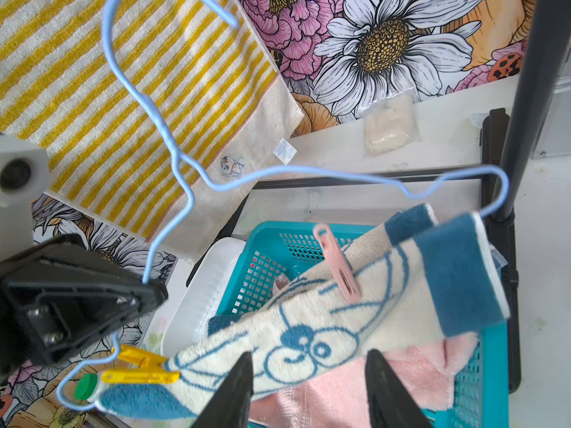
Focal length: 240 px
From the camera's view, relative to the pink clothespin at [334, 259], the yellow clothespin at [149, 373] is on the left.
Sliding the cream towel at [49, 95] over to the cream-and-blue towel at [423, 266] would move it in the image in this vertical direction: down.
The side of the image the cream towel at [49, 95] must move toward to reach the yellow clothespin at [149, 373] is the right.
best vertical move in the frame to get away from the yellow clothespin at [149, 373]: up
